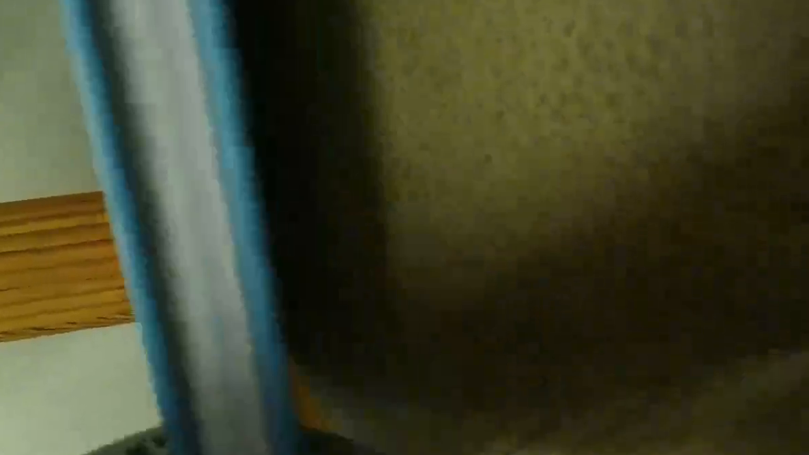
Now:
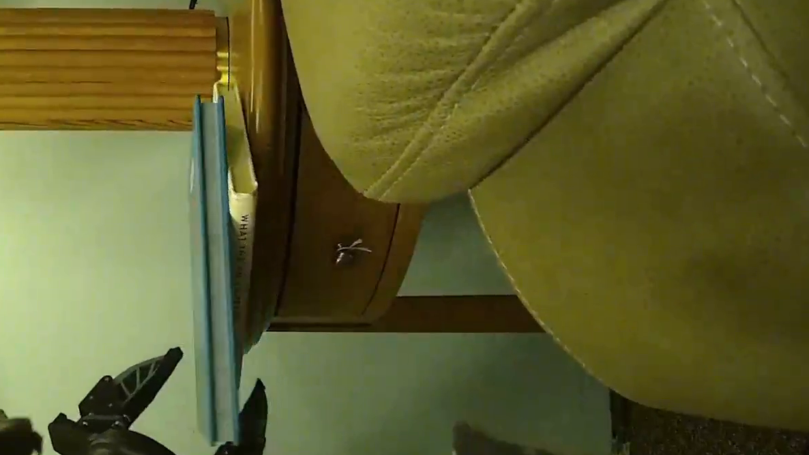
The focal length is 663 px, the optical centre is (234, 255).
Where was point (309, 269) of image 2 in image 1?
out of view
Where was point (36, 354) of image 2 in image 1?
out of view
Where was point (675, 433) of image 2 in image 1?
out of view
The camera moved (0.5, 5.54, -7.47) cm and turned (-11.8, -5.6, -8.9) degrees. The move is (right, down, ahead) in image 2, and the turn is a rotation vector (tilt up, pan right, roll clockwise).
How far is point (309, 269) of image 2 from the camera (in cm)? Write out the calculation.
Same point in image 1: out of view, so can't triangulate
Depth by eye ≈ 50.6 cm
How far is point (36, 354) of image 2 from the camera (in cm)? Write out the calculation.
Same point in image 1: out of view, so can't triangulate
Depth by eye ≈ 93.9 cm
